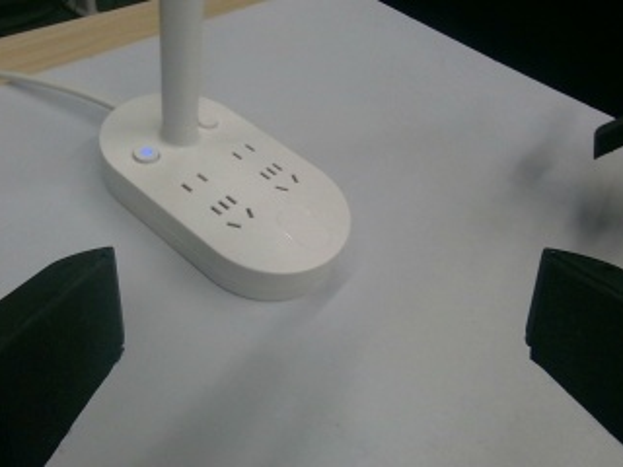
Prompt: Roughly how far is pixel <322, 141> from the blue-lit button at <146, 152> in the actual scene, in cm? Answer in JSON.
Response: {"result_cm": 15.3}

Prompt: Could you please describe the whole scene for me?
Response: A white power strip with a rounded, elongated base sits on a pale tabletop, with an upright white post rising from it and a white cable running off to the left. One of its buttons glows blue, and there are several socket openings on top. Dark gripper fingers show at the left and right edges, and another dark shape fills the upper right corner.

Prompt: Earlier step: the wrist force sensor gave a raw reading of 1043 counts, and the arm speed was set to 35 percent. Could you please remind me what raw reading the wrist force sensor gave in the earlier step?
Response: The wrist force sensor gave a raw reading of 1043 counts.

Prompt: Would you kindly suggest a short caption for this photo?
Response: White power strip with post on a pale table

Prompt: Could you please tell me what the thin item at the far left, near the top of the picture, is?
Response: It is a white cable.

Prompt: What's the distance to the blue-lit button at <146, 152> from the camera position, in cm? Answer in JSON.
Response: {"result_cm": 25.2}

Prompt: What's the depth of pixel <164, 386> in this frame, in cm? Answer in JSON.
Response: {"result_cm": 20.2}

